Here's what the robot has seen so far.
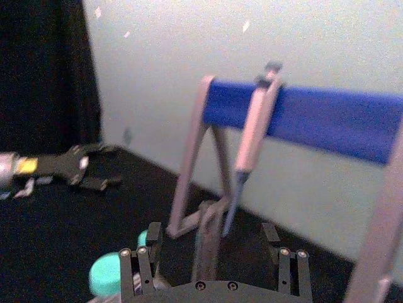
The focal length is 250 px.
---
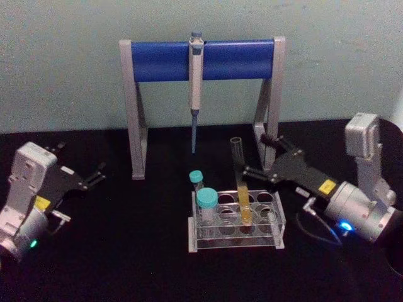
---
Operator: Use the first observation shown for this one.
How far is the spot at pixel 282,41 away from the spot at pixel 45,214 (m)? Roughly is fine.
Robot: 0.55
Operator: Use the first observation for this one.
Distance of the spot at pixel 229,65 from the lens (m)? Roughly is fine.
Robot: 0.50
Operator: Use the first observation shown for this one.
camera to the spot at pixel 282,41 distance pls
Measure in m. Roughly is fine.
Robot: 0.41
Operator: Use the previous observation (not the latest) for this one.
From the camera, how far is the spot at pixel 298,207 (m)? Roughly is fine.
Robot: 0.45
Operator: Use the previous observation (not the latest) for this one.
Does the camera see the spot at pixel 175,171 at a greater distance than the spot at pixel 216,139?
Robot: Yes.
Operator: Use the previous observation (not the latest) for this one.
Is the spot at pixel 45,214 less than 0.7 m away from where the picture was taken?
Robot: Yes.
